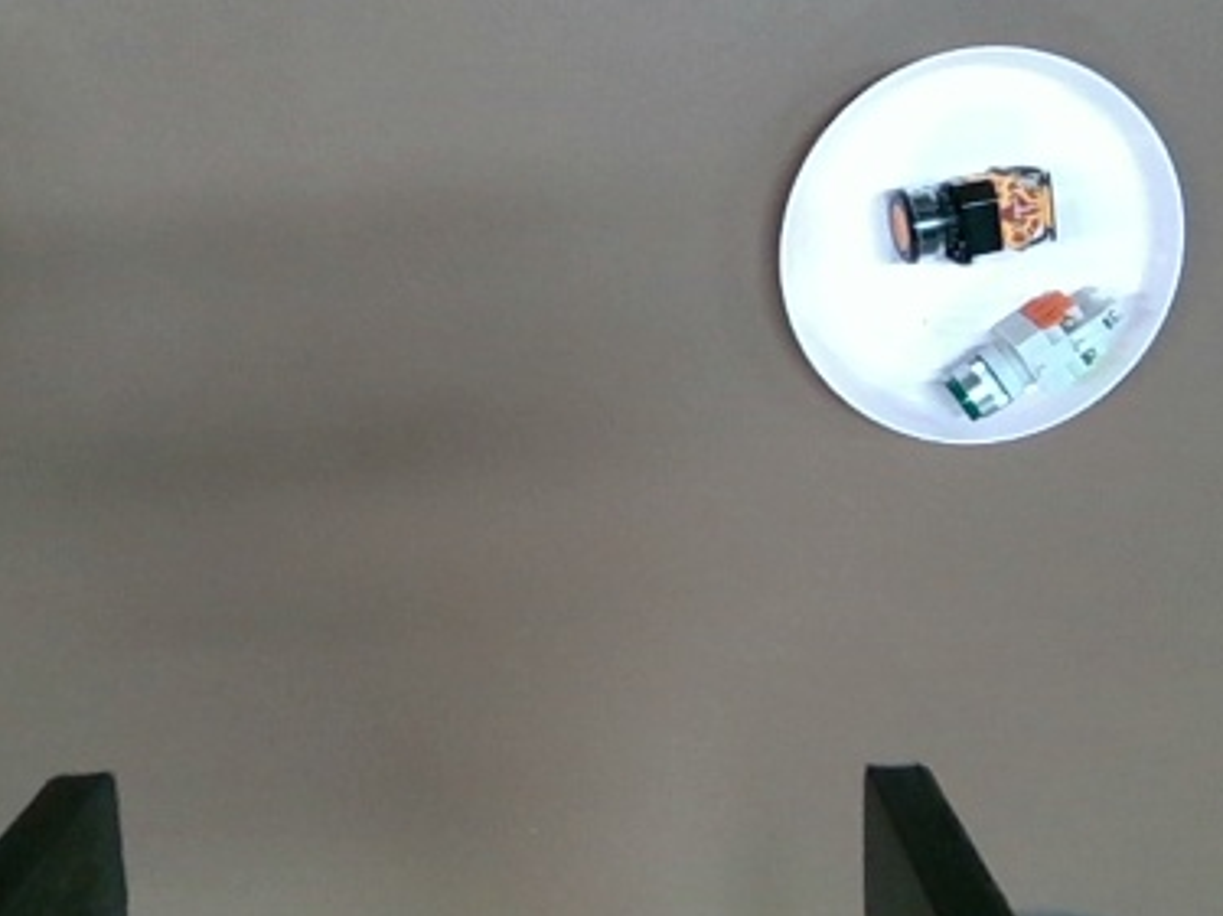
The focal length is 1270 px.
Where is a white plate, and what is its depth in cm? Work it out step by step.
Location: (882, 327)
Endpoints: (781, 244), (1182, 244)
Apparent size = 1182 - 781 = 401 px
Real size ~ 18.4 cm
Depth = focal length * real size / apparent size = 1270 * 18.4 / 401 = 58.3 cm
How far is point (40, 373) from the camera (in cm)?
61.6
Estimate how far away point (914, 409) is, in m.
0.602
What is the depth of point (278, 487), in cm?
62.8
